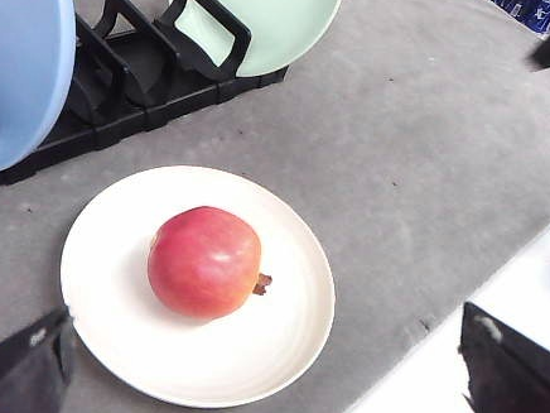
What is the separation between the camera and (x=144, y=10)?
65.2 centimetres

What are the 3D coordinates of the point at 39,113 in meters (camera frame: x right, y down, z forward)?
(-0.157, -0.062, 0.379)

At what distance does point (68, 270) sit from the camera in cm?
39.7

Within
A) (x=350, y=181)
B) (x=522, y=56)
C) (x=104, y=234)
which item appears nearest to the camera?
(x=104, y=234)

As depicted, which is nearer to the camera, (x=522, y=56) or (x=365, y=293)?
(x=365, y=293)

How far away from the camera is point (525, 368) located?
0.098 m

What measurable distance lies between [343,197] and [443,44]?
1.274 ft

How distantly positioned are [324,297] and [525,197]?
0.326m

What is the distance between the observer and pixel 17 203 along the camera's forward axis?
1.450 feet

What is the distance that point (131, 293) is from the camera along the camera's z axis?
16.51 inches

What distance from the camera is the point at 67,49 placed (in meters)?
0.354

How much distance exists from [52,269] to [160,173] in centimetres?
11.6

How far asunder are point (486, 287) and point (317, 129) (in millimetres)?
231

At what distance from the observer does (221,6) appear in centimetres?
56.3

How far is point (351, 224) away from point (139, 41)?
28.8 centimetres

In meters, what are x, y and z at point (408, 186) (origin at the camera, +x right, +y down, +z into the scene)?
(0.139, -0.021, 0.600)

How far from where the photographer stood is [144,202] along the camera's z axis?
0.463m

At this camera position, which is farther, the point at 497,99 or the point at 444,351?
the point at 497,99

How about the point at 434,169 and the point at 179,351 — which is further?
the point at 434,169

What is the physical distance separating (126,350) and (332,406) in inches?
6.00

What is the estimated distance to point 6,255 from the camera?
0.413 m

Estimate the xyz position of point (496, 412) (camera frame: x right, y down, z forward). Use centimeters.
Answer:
(4.1, 3.8, 10.9)

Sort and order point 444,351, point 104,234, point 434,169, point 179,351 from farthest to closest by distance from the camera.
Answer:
point 434,169 → point 444,351 → point 104,234 → point 179,351
